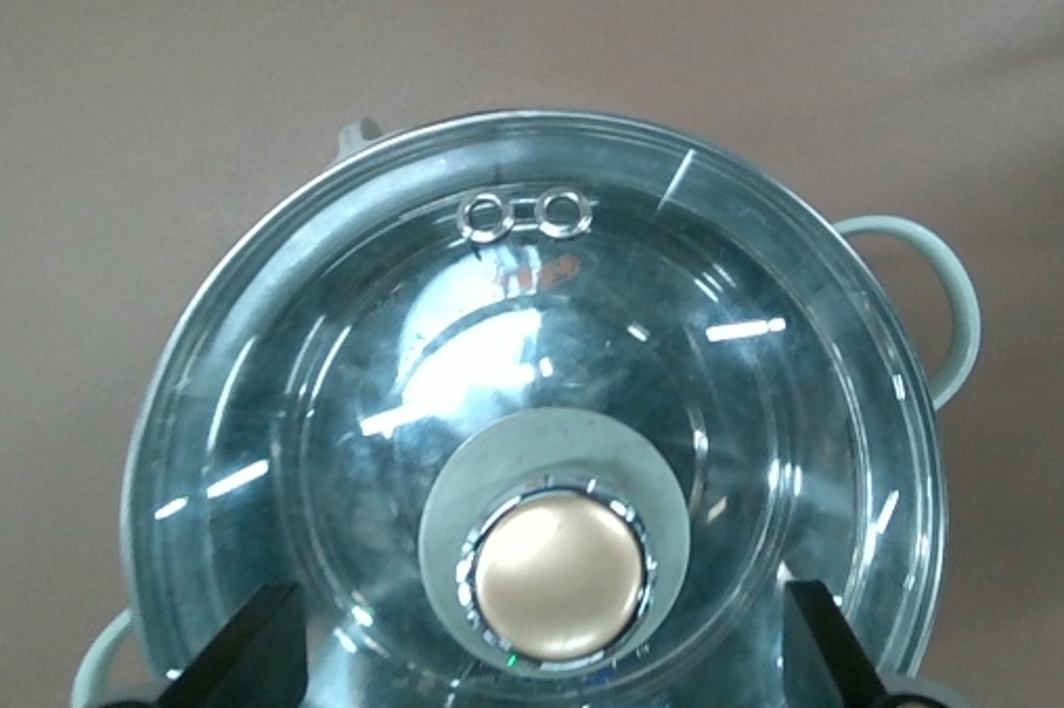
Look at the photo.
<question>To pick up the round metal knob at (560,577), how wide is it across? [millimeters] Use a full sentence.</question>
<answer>Side to side, the width of the round metal knob at (560,577) is about 37 millimeters.</answer>
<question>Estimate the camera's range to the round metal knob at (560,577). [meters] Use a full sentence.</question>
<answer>From the viewpoint of this photo, the round metal knob at (560,577) is 0.179 meters away.</answer>
